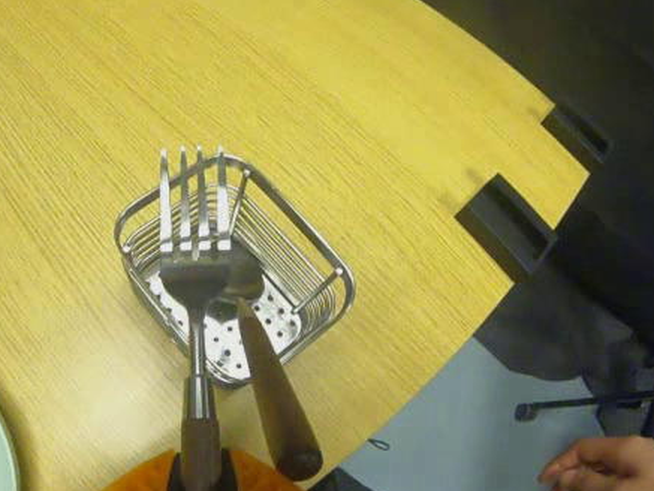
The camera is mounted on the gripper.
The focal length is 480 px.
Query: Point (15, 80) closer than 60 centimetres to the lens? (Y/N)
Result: Y
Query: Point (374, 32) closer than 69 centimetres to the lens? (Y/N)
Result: Y
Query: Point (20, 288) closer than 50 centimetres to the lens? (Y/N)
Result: Y
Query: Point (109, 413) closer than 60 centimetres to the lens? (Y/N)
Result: Y
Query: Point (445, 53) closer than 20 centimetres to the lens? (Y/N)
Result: N
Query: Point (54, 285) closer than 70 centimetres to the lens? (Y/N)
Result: Y
